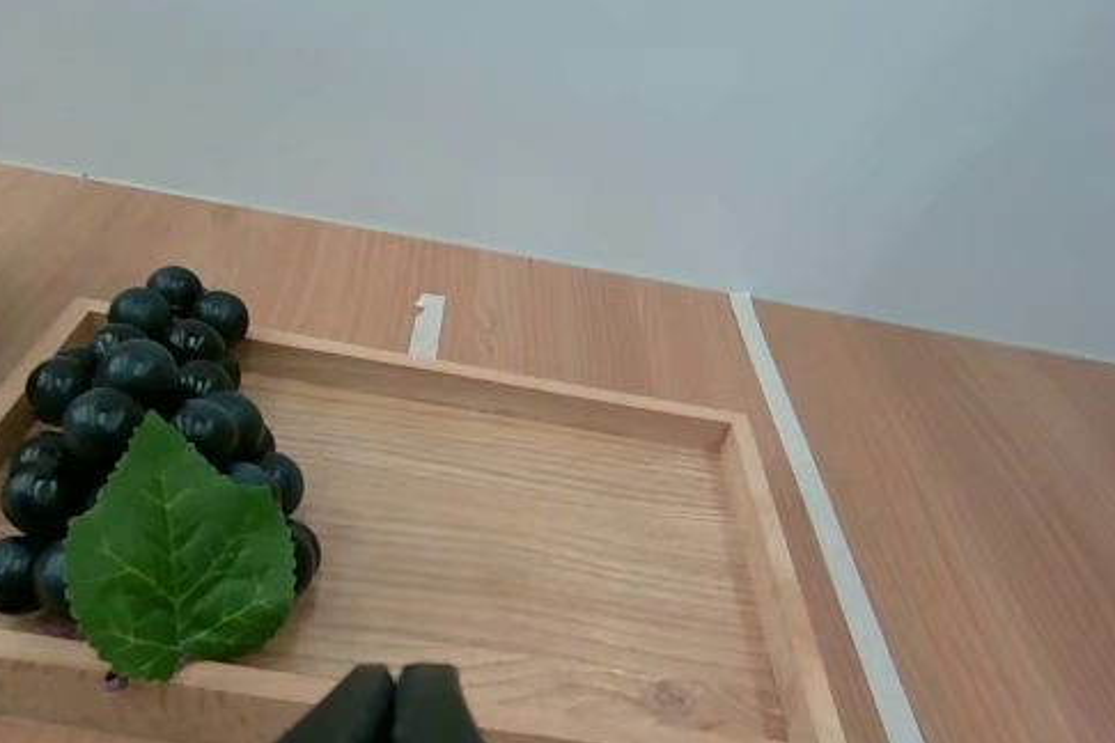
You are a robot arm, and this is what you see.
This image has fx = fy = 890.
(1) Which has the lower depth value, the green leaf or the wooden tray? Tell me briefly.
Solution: Going with the green leaf.
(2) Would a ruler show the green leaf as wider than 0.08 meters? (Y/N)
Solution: N
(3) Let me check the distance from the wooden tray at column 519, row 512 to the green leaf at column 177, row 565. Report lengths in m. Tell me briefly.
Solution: Best guess: 0.127 meters.
